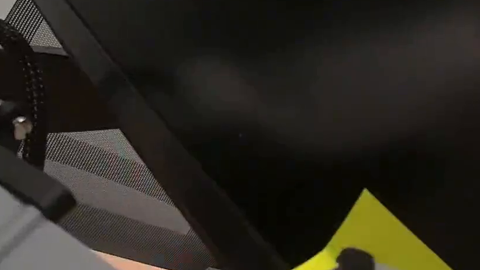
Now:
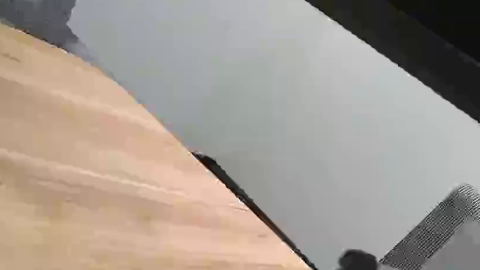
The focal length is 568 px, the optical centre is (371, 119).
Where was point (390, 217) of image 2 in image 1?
out of view
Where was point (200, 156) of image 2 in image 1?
out of view
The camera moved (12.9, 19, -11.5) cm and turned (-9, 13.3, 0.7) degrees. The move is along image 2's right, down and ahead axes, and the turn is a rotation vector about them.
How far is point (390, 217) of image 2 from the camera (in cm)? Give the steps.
Same point in image 1: out of view, so can't triangulate
Depth by eye ≈ 265.3 cm
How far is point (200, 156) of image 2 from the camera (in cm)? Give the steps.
Same point in image 1: out of view, so can't triangulate
Depth by eye ≈ 293.6 cm
